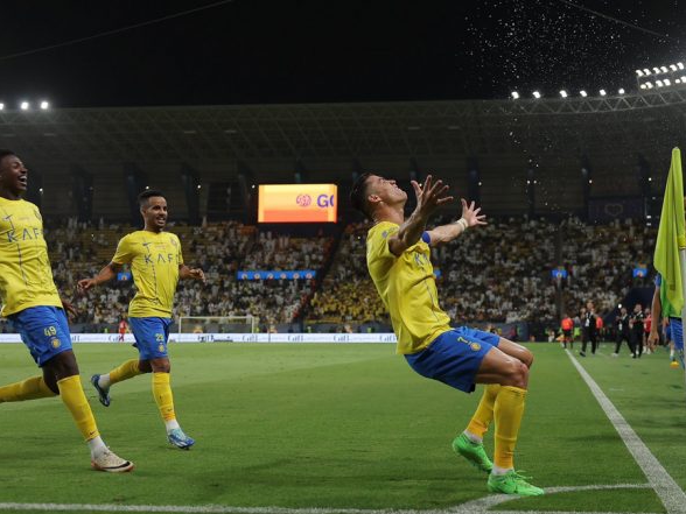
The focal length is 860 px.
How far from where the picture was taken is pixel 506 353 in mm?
6150

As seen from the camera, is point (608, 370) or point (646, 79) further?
point (646, 79)

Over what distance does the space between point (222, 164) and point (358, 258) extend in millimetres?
12503

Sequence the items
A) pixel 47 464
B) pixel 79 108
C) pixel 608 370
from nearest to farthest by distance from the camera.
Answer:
pixel 47 464
pixel 608 370
pixel 79 108

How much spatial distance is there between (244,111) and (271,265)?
35.5 ft

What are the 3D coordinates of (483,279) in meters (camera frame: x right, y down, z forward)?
(8.75, 1.38, 53.51)

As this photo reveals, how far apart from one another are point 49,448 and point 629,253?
160 ft

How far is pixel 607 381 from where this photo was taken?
54.5 ft

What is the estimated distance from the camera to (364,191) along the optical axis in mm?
5941

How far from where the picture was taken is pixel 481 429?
19.9 ft

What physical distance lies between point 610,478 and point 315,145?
51.9 m

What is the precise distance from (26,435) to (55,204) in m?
58.6

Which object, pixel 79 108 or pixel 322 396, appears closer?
pixel 322 396

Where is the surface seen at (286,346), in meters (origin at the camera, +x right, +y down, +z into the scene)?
(-2.49, 3.97, 38.33)

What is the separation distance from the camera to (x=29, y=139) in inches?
2294

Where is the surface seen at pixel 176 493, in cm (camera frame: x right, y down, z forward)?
(-107, 153, 563)

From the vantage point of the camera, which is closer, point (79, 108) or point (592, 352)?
point (592, 352)

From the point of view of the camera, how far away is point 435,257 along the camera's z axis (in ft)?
181

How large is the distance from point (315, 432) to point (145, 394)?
579cm

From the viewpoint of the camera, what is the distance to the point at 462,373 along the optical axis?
556 cm

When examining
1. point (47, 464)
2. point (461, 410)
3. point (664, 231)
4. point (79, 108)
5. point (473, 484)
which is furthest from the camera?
point (79, 108)

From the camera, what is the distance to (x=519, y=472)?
591cm

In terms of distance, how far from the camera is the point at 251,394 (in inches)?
550
